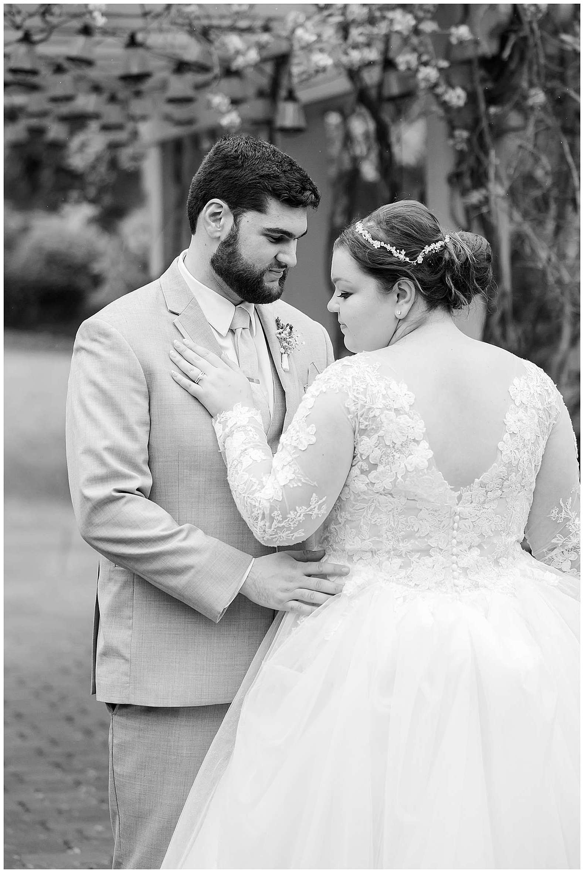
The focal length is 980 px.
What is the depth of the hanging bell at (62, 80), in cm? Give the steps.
Endpoints: (61, 63), (61, 103)
True size ≈ 24.4 cm
Size in pixels = 103 − 63 = 40 px
Depth = focal length × true size ÷ size in pixels = 980 × 24.4 ÷ 40 = 597.8 cm
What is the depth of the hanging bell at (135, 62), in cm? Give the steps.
Endpoints: (134, 32), (124, 82)
True size ≈ 29.2 cm
Size in pixels = √((134 − 124)² + (82 − 32)²) = 51 px
Depth = focal length × true size ÷ size in pixels = 980 × 29.2 ÷ 51 = 561.1 cm
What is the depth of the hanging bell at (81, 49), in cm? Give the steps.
Endpoints: (88, 24), (69, 65)
True size ≈ 25.6 cm
Size in pixels = √((88 − 69)² + (65 − 24)²) = 45 px
Depth = focal length × true size ÷ size in pixels = 980 × 25.6 ÷ 45 = 557.5 cm
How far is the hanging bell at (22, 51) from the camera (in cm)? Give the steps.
Endpoints: (26, 30), (26, 76)
True size ≈ 25.6 cm
Size in pixels = 76 − 30 = 46 px
Depth = focal length × true size ÷ size in pixels = 980 × 25.6 ÷ 46 = 545.4 cm
